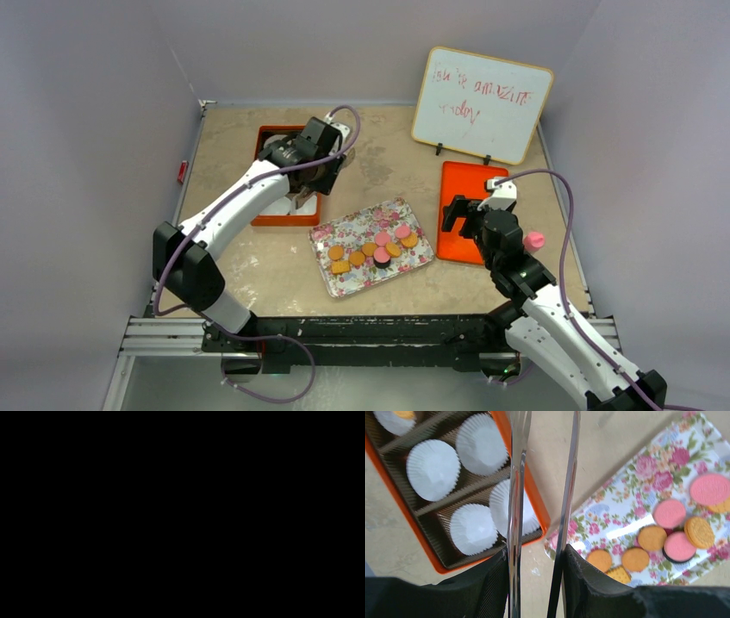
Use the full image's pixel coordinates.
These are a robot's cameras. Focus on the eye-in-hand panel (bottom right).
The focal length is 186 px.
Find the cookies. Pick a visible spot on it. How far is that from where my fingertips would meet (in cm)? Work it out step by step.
Where the fingertips would meet: at (540, 547), depth ≈ 14.8 cm
Cookies: at (669, 514), depth ≈ 27.8 cm
Ahead = object depth - fingertip depth = 27.8 - 14.8 = 13.0 cm
Right of the fingertips ≈ 18.9 cm
Down from the fingertips ≈ -2.8 cm
Straight-line distance = √(ahead² + right² + down²) = √(13.0² + 18.9² + (-2.8)²) = 23.1 cm
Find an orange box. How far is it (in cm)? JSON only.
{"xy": [537, 503], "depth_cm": 26.3}
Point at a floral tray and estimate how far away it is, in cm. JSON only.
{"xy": [632, 484], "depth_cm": 28.2}
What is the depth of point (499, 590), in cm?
9.3
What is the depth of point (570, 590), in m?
0.099
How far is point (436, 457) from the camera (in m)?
0.300
